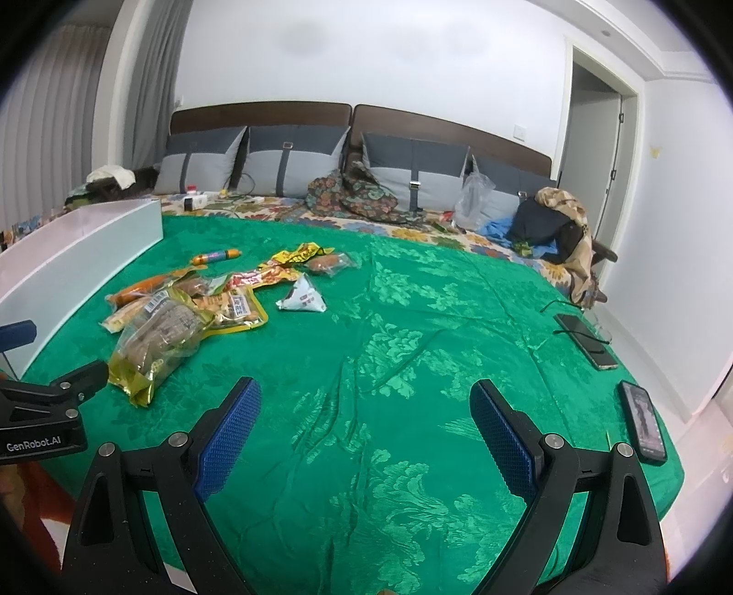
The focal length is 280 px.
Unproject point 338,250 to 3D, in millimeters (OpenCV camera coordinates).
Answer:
(-47, -110, 582)

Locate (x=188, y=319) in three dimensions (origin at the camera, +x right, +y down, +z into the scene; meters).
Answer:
(-0.164, 0.016, 0.232)

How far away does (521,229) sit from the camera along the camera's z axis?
1.21 metres

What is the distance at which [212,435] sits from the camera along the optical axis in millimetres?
69

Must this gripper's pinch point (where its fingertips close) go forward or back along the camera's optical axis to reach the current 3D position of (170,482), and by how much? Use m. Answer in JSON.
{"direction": "back", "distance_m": 0.082}

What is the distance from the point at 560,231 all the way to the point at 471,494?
142.8cm

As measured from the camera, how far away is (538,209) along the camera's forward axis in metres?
1.19

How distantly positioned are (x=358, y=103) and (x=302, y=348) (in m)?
1.60

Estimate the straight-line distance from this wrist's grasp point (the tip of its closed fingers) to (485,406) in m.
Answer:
0.06

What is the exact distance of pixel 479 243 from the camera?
1127 millimetres

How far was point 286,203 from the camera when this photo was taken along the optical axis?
122.2 centimetres

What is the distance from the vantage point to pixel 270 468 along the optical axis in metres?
0.17

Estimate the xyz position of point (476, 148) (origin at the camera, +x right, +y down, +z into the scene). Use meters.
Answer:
(0.673, -0.899, 1.366)

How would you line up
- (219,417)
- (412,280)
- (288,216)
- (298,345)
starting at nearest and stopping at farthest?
1. (219,417)
2. (298,345)
3. (412,280)
4. (288,216)

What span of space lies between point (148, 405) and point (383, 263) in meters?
0.46

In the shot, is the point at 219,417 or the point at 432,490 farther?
the point at 432,490

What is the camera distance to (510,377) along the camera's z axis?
0.30 metres

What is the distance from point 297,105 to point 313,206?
0.77m

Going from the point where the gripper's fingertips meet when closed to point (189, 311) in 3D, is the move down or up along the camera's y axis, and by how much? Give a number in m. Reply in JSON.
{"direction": "up", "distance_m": 0.027}

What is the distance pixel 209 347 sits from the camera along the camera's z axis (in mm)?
275

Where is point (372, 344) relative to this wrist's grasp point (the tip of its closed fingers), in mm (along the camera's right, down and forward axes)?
(13, 13, 197)

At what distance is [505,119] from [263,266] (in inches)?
69.27

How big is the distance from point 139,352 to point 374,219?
104.2cm

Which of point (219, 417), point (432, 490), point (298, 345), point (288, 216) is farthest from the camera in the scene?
point (288, 216)

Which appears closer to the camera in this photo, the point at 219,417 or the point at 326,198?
the point at 219,417

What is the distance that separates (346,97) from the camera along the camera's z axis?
133.1 centimetres

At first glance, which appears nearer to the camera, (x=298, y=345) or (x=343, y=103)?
(x=298, y=345)
